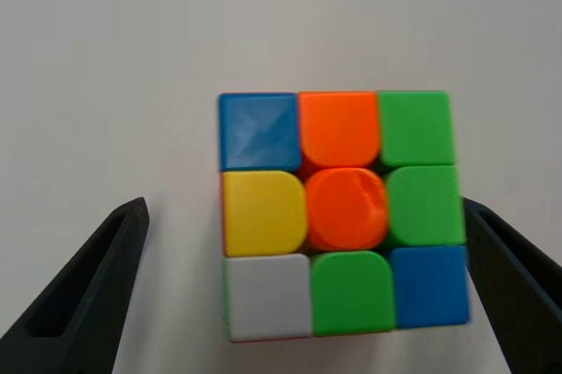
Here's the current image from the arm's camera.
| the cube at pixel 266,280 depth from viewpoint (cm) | 8.5 |
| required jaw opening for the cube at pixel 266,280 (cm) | 1.8 |
